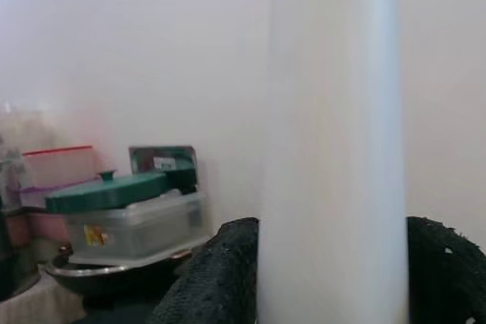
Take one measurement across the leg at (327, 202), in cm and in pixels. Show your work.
Physical size ≈ 3.0 cm
Opposite edges: (262, 203), (404, 202)
Apparent size = √((404 - 262)² + (203 - 202)²) = 142 px
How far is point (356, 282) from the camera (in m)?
0.072
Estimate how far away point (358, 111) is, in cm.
7.5
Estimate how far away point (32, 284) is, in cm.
98.0
